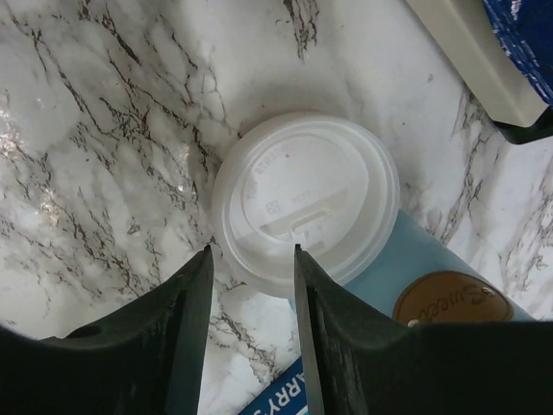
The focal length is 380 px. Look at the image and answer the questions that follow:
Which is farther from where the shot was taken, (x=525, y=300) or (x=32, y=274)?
(x=525, y=300)

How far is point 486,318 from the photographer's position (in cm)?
16.9

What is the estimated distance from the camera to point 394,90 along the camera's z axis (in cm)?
20.8

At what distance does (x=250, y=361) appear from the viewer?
0.282 meters

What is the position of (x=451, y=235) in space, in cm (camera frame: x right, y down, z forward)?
(13.7, 2.2, 29.7)

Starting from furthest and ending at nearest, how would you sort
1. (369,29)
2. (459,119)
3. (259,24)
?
(459,119) → (369,29) → (259,24)

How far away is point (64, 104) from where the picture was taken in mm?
150

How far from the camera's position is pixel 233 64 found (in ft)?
0.551

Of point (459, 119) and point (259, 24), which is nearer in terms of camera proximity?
point (259, 24)

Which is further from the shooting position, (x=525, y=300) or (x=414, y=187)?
(x=525, y=300)

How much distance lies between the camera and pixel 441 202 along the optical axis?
27.1 cm

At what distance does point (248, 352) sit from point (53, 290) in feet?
0.469

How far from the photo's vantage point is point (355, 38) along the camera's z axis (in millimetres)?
183

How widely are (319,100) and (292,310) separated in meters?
0.150

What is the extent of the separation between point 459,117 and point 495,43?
0.237 ft

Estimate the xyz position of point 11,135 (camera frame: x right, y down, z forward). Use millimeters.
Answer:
(-107, -29, 148)

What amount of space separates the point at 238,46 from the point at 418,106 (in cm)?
11.4

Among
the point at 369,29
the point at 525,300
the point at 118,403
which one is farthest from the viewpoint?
the point at 525,300

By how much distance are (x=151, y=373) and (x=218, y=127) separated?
13.1cm

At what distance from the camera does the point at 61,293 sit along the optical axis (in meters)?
0.193

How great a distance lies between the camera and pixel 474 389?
0.100 ft

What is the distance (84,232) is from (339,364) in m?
0.165

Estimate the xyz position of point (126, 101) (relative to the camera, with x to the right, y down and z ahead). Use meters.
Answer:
(-0.064, -0.045, 0.159)
